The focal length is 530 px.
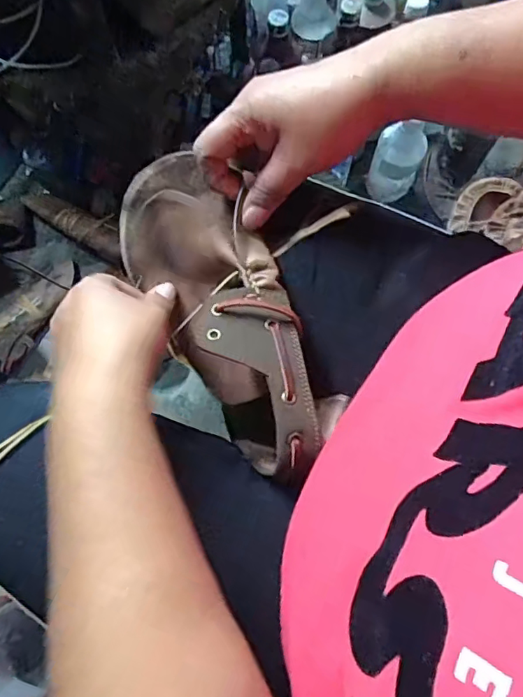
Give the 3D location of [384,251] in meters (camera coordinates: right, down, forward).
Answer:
(0.084, -0.066, 0.363)

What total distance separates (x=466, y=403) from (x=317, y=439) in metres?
0.12

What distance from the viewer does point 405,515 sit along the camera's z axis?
182 mm

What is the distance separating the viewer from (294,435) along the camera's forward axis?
0.32 m

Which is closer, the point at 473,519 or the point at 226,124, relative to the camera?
the point at 473,519

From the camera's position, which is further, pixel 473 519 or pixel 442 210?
pixel 442 210

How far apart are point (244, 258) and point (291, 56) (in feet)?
1.97

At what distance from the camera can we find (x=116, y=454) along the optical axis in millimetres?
243

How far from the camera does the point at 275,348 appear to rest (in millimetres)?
330

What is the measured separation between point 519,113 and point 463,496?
0.23 meters

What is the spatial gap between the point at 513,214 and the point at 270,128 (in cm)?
39.0

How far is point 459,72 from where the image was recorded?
28.2 centimetres

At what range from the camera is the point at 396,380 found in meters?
0.27

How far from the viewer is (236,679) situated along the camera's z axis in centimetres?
20.6

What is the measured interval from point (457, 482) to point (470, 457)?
1.4cm

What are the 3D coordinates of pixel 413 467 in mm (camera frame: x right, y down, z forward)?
(59, 46, 205)

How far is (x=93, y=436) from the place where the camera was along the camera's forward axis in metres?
0.24

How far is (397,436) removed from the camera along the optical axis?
0.23 meters

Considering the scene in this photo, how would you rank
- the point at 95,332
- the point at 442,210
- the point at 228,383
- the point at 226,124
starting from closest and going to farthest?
the point at 95,332 → the point at 226,124 → the point at 228,383 → the point at 442,210

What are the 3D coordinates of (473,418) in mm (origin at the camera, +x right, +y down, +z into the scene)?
(80, 27, 200)

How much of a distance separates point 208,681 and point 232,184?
27.4 cm

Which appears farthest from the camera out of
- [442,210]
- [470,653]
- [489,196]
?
[442,210]

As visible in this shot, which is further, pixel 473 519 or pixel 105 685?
pixel 105 685
